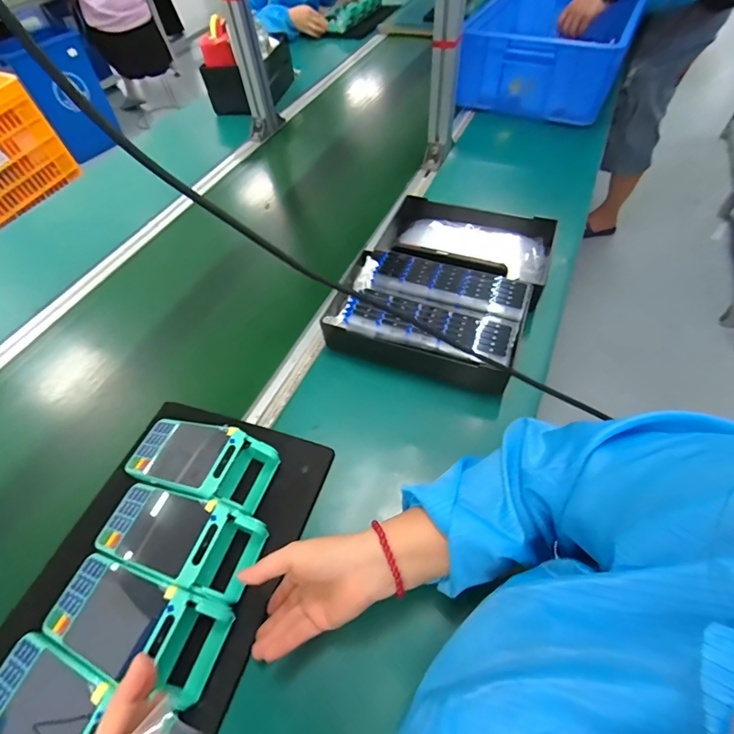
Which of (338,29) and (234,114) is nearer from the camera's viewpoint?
(234,114)

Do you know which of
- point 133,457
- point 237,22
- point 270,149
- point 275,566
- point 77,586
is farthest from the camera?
point 270,149

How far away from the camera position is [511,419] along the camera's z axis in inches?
20.09

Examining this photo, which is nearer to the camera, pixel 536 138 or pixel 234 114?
pixel 536 138

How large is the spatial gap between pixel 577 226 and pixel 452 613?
75.3cm

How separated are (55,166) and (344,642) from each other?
1699 mm

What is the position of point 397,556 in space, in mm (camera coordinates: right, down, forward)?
(25, 155, 329)

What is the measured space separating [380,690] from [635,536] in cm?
27.4

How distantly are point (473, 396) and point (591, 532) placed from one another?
26.3 centimetres

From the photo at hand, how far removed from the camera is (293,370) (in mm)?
566

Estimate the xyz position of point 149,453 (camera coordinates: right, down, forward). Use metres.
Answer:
(-0.254, 0.101, 0.473)

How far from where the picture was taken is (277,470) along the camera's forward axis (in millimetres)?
462

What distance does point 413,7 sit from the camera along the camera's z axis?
1390 millimetres

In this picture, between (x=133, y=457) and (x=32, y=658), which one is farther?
(x=133, y=457)

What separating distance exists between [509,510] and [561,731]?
0.147 metres

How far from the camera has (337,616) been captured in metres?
0.343

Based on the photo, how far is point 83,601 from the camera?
1.258 ft

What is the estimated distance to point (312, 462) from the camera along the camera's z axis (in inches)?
18.69

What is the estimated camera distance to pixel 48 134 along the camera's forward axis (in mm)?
1323

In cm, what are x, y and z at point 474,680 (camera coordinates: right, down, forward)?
(6.6, 19.4, 25.1)

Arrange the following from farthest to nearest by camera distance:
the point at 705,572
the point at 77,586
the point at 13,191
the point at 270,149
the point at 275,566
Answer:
the point at 13,191, the point at 270,149, the point at 77,586, the point at 275,566, the point at 705,572

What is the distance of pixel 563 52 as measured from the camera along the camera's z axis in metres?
0.833

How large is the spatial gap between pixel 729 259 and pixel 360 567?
2.048m
